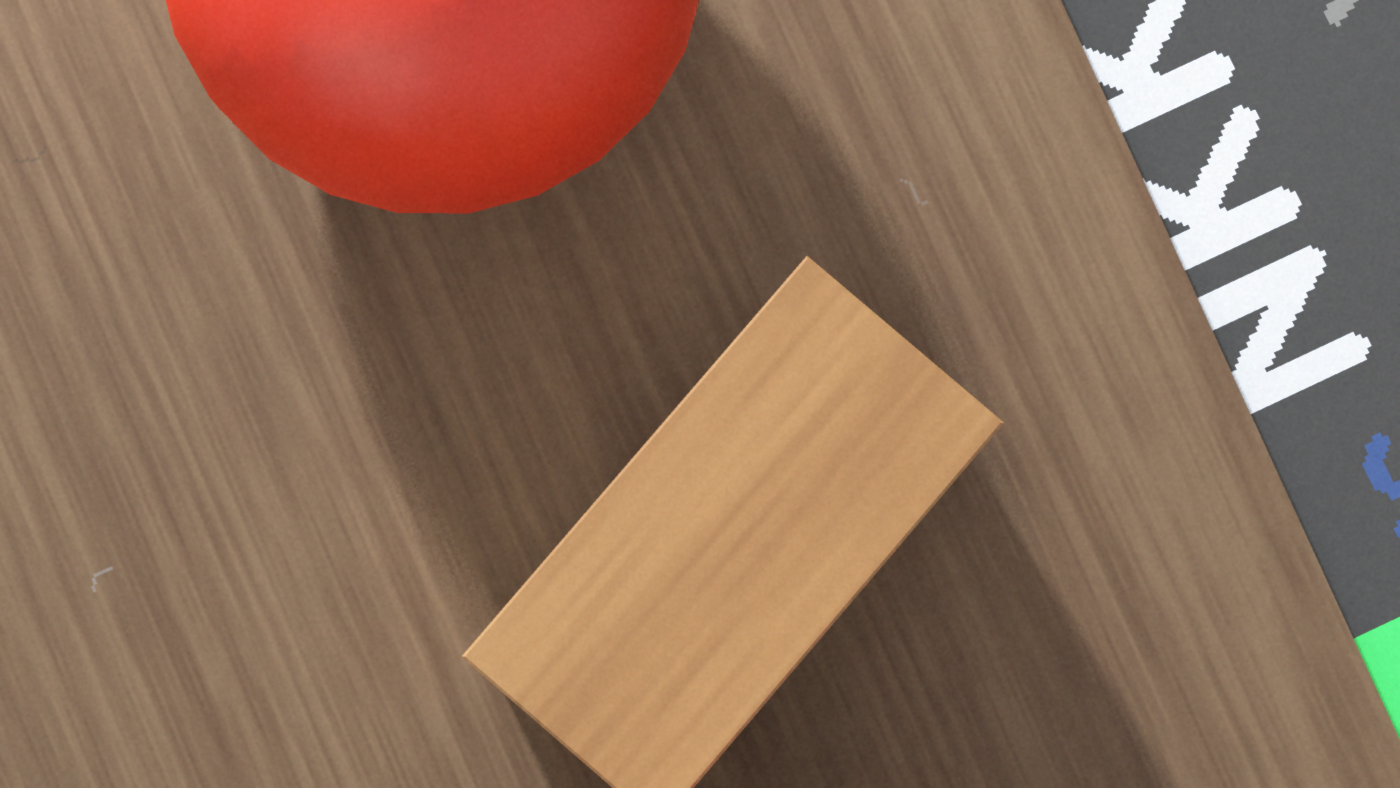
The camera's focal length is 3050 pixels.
Input: Estimate the camera's range to the block at pixel (733, 538). Answer in a sentence.
Output: In this image, the depth of the block at pixel (733, 538) is roughly 35.1 centimetres.
Input: Tell me the distance from the camera to point (646, 373). Answer in a sentence.
Output: The photo places point (646, 373) at a depth of 39.8 centimetres.
Input: How far into the scene is point (347, 117), counting from the camera? Answer in a sentence.
Output: Seen from the camera, point (347, 117) lies at a depth of 35.0 centimetres.
Input: Find the depth of point (628, 101). Answer in a sentence.
Output: The photo places point (628, 101) at a depth of 36.3 centimetres.
Input: What's the z-distance of point (1294, 654) from the camera? Answer in a sentence.
Output: From the look of it, point (1294, 654) is 39.5 centimetres from the camera.
